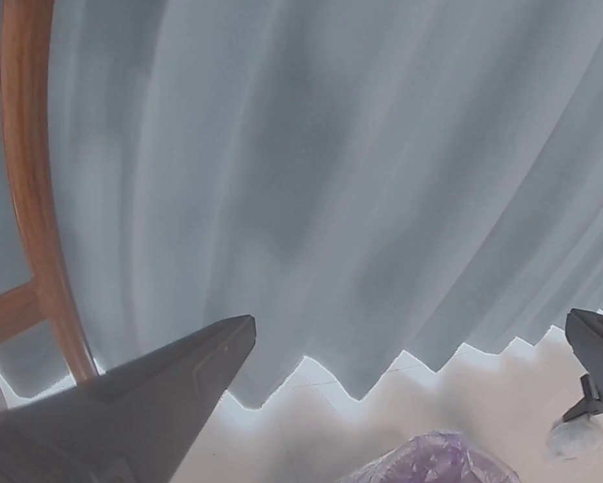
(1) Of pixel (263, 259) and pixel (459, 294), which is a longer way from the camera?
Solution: Pixel (459, 294) is the farther one.
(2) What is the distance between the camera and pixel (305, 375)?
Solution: Maybe 0.701 m.
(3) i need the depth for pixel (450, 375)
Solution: Approximately 0.803 m.
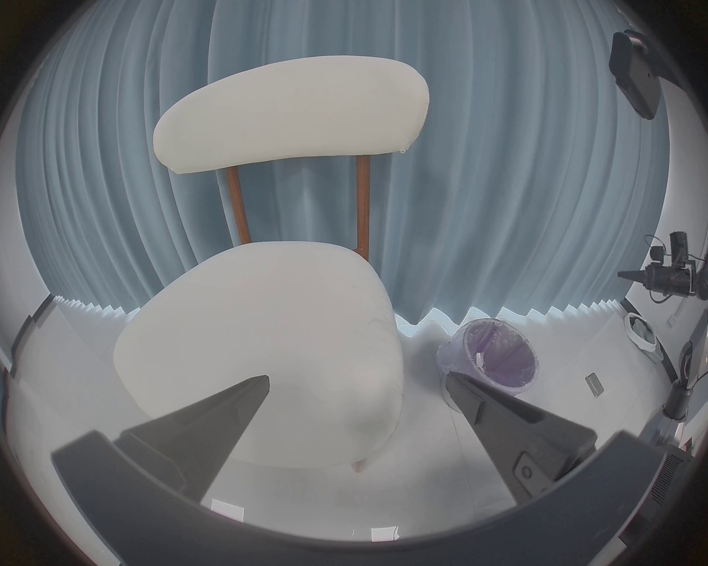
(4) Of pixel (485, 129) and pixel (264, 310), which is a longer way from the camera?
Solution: Pixel (485, 129) is the farther one.
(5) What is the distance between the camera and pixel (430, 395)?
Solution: Maybe 0.548 m.
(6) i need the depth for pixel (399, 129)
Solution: Approximately 0.221 m.
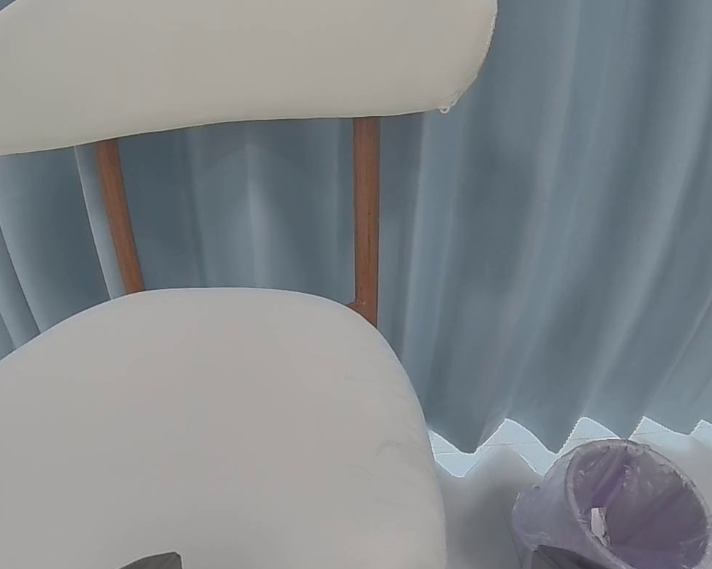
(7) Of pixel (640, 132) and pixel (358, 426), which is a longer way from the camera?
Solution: Pixel (640, 132) is the farther one.
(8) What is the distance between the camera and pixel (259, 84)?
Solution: Maybe 0.328 m.
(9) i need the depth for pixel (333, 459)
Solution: Approximately 0.214 m.
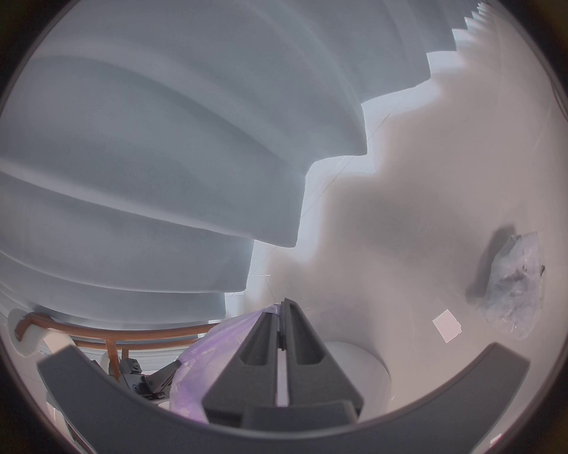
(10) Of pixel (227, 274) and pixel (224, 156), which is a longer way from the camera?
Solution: Pixel (227, 274) is the farther one.
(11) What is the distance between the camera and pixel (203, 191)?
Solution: Maybe 0.172 m.
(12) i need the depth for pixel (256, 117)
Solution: Approximately 0.193 m.
